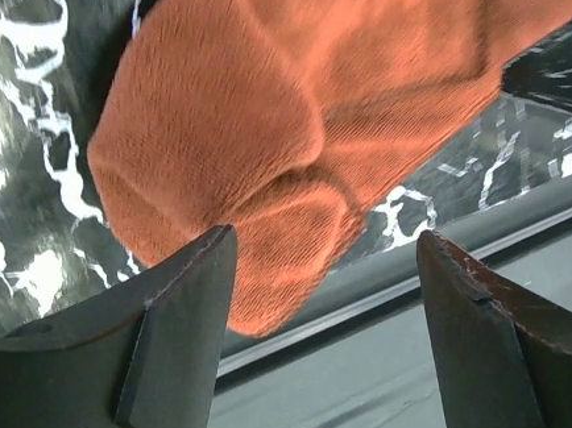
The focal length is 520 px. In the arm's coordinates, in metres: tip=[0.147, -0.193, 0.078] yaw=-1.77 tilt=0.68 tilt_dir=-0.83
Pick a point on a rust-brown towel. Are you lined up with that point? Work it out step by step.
Rust-brown towel: pixel (347, 28)
Spot straight below the gripper: (268, 189)
Gap right in the image ≈ 0.034 m
Gap up in the image ≈ 0.057 m
Image right, in the arm's axes = (cos(yaw), sin(yaw)) = (cos(-1.77), sin(-1.77)) = (-0.198, -0.980)
Image up, in the arm's axes = (-sin(yaw), cos(yaw)) = (0.980, -0.198)
Move = gap right · image right + gap up · image up = 0.034 · (-0.198, -0.980) + 0.057 · (0.980, -0.198) = (0.049, -0.045) m
New position = tip + move = (0.147, -0.193) + (0.049, -0.045) = (0.196, -0.238) m
Length of the move = √(0.049² + (-0.045)²) = 0.067 m
Lined up (within 0.02 m)? 0.067 ≥ 0.02, so no
